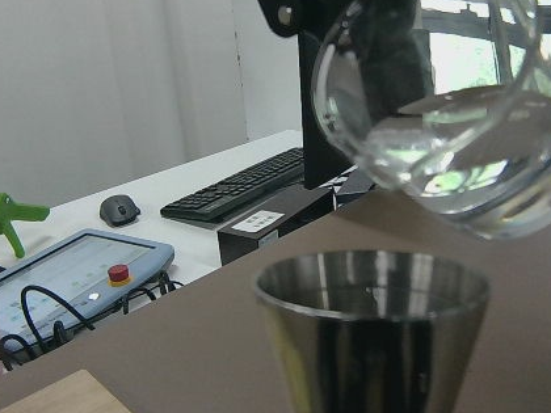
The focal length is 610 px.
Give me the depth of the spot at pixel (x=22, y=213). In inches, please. About 43.7 inches
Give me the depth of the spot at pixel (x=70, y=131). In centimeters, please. About 266.1 centimeters
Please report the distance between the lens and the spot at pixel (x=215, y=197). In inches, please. About 48.7 inches
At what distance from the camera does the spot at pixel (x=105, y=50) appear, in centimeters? About 268.9 centimeters
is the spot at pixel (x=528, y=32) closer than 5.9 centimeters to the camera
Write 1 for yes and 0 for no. 0
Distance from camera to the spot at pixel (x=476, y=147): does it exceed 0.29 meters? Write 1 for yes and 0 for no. 0
